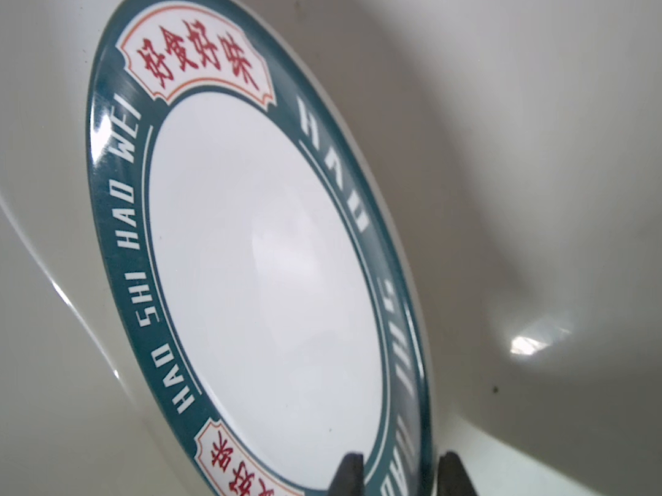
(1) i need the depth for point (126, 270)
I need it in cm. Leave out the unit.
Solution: 20.4
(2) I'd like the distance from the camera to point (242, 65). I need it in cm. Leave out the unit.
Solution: 10.3
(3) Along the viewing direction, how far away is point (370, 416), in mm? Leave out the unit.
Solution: 113
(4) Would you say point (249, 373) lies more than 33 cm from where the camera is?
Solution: No
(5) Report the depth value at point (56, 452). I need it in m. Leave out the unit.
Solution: 0.229
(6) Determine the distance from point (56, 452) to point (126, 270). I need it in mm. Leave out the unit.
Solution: 97
